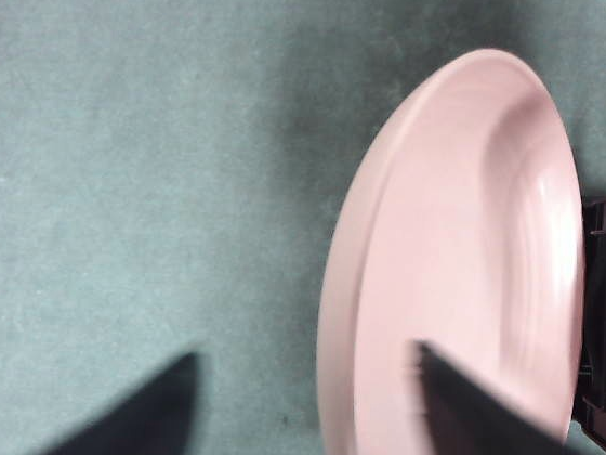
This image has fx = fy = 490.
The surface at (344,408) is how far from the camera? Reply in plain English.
From where the picture was taken, the surface at (344,408) is about 12.2 centimeters away.
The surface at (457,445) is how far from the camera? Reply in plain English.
From where the picture was taken, the surface at (457,445) is about 8.8 centimeters away.
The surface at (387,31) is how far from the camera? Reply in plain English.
From where the picture was taken, the surface at (387,31) is about 28.9 centimeters away.
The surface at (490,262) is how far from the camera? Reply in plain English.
From where the picture was taken, the surface at (490,262) is about 23.3 centimeters away.
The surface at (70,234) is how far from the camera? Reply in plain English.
From where the picture was taken, the surface at (70,234) is about 30.1 centimeters away.
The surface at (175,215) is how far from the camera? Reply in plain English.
From where the picture was taken, the surface at (175,215) is about 29.6 centimeters away.
